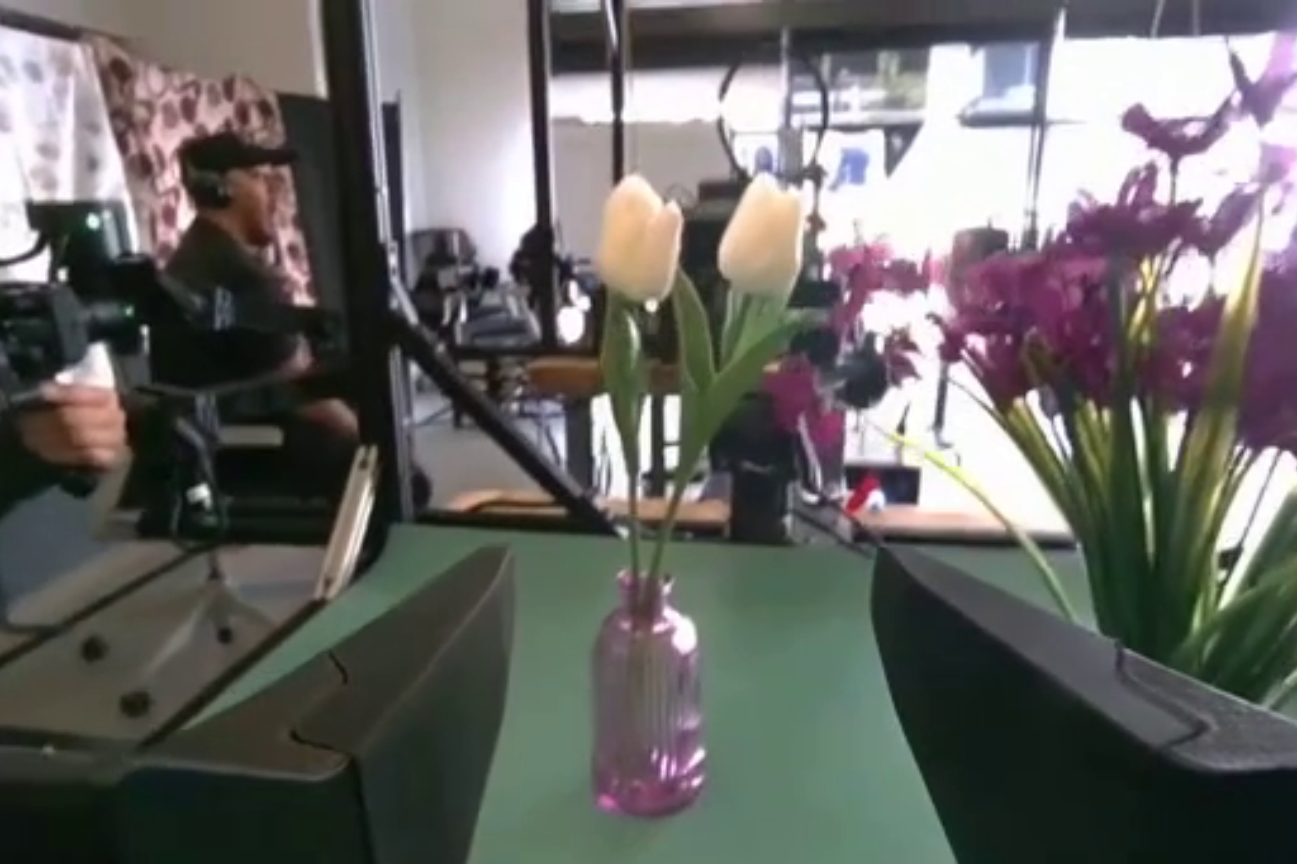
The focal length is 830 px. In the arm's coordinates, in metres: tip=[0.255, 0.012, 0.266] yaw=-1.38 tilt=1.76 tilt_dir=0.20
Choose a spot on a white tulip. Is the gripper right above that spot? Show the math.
White tulip: pixel (778, 249)
Where the gripper would land: below the picture
Gap right in the picture ~ 0.048 m
Gap up in the picture ~ 0.273 m
Picture right, in the arm's axes = (cos(yaw), sin(yaw)) = (cos(-1.38), sin(-1.38)) = (0.190, -0.982)
Picture up, in the arm's axes = (-sin(yaw), cos(yaw)) = (0.982, 0.190)
Move = gap right * picture right + gap up * picture up = 0.048 * (0.190, -0.982) + 0.273 * (0.982, 0.190) = (0.277, 0.005) m
New position = tip + move = (0.255, 0.012) + (0.277, 0.005) = (0.532, 0.017) m
Length of the move = sqrt(0.277**2 + 0.005**2) = 0.277 m
Lined up (within 0.02 m)? 0.277 >= 0.02, so no
